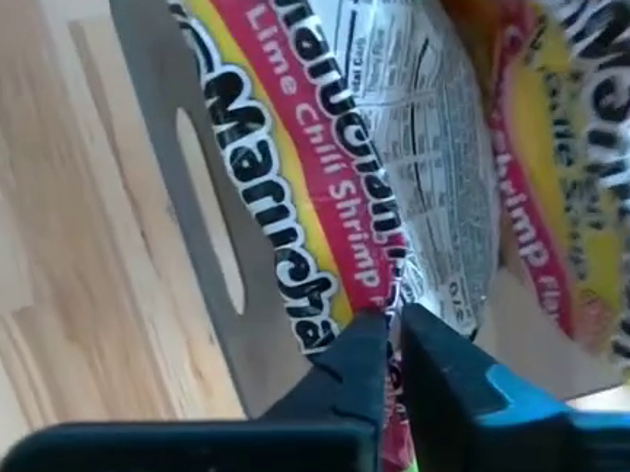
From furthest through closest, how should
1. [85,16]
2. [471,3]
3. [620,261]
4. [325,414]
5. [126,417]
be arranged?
1. [126,417]
2. [85,16]
3. [471,3]
4. [620,261]
5. [325,414]

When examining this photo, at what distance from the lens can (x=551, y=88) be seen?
0.095 meters

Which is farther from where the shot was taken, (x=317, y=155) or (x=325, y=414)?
(x=317, y=155)

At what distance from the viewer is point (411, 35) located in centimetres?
10.8

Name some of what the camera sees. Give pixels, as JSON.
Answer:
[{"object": "dark bin", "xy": [191, 198]}, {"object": "packet", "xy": [390, 415]}]

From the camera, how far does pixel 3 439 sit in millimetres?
207

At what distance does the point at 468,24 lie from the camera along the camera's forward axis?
0.119 metres

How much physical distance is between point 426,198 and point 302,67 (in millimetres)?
43

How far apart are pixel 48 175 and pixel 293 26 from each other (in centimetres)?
13.4

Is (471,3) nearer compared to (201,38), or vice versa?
(201,38)

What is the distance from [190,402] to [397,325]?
0.141 metres

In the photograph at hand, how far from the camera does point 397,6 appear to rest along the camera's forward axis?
0.347 feet

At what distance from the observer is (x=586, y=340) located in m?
0.109

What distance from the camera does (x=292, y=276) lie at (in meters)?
0.100

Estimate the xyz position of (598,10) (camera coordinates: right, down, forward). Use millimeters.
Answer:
(49, -39, 79)

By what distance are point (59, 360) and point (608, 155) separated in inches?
8.20

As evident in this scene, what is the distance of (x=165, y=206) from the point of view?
188 mm

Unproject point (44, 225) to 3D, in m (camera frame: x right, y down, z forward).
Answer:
(-0.103, -0.004, 0.188)
